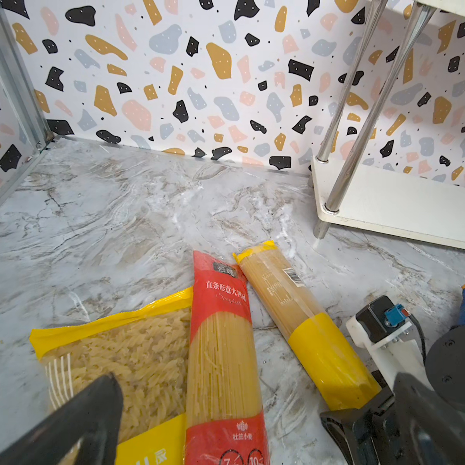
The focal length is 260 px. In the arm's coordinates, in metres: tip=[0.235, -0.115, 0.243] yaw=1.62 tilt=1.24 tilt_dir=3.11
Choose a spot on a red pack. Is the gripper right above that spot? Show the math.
Red pack: at (221, 441)
Spot straight below the gripper: below the image
Error right in the image ~ 0.002 m
Error up in the image ~ 0.013 m
Image right, in the arm's axes = (cos(yaw), sin(yaw)) = (cos(1.62), sin(1.62)) = (-0.049, 0.999)
Image up, in the arm's axes = (-sin(yaw), cos(yaw)) = (-0.999, -0.049)
Move = error right * image right + error up * image up = 0.002 * (-0.049, 0.999) + 0.013 * (-0.999, -0.049) = (-0.013, 0.001) m
Goal = tip + move = (0.235, -0.115) + (-0.013, 0.001) = (0.222, -0.114) m
Distance to move = sqrt((-0.013)**2 + 0.001**2) = 0.013 m
Lined up (within 0.02 m)? 0.013 < 0.02, so yes
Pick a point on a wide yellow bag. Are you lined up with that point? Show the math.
Wide yellow bag: at (131, 344)
Spot straight below the gripper: below the image
Error right in the image ~ -0.100 m
Error up in the image ~ 0.096 m
Image right, in the arm's axes = (cos(yaw), sin(yaw)) = (cos(1.62), sin(1.62)) = (-0.049, 0.999)
Image up, in the arm's axes = (-sin(yaw), cos(yaw)) = (-0.999, -0.049)
Move = error right * image right + error up * image up = -0.100 * (-0.049, 0.999) + 0.096 * (-0.999, -0.049) = (-0.091, -0.105) m
Goal = tip + move = (0.235, -0.115) + (-0.091, -0.105) = (0.144, -0.220) m
Distance to move = sqrt((-0.091)**2 + (-0.105)**2) = 0.139 m
Lined up (within 0.02 m)? 0.139 >= 0.02, so no
